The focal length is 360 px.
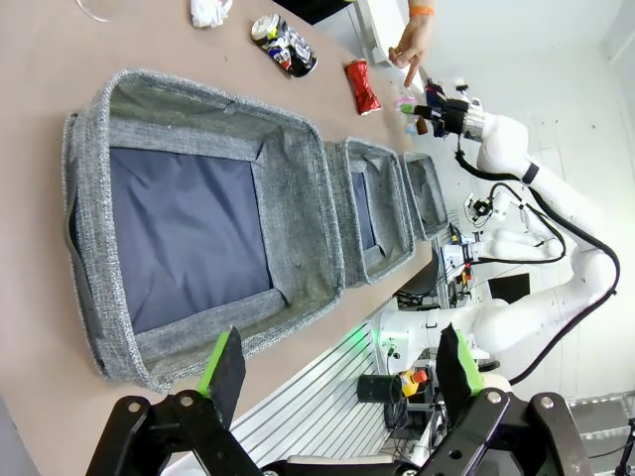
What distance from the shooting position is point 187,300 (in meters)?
0.323

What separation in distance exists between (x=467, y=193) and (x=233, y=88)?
3.472 meters

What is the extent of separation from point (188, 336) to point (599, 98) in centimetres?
397.8

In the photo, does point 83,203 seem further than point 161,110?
No

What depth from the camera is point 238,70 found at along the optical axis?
0.440 m

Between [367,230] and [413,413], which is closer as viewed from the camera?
[367,230]

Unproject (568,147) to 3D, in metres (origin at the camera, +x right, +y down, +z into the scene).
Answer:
(2.418, -0.943, 2.860)

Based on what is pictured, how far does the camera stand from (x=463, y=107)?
0.842 meters

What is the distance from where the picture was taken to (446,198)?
141.86 inches

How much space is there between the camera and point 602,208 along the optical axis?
107.52 inches

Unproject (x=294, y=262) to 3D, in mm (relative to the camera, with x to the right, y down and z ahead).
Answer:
(-35, 24, 456)

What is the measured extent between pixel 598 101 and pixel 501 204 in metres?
2.228

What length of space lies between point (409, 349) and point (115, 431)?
1025 mm

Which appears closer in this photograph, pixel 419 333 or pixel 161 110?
pixel 161 110

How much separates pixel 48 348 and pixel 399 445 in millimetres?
1092

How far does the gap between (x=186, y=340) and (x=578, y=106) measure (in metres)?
3.884

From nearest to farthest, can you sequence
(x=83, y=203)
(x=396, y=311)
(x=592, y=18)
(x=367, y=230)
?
1. (x=83, y=203)
2. (x=367, y=230)
3. (x=396, y=311)
4. (x=592, y=18)

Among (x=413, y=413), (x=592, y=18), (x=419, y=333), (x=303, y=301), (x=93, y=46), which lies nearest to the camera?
(x=93, y=46)

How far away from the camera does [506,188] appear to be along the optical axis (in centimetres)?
181.8

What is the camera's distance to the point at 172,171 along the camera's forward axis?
32.4cm

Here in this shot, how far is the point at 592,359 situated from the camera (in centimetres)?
286.5

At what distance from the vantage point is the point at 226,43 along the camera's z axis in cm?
42.1

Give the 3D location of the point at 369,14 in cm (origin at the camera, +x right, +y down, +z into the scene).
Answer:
(16.9, -80.6, 108.1)
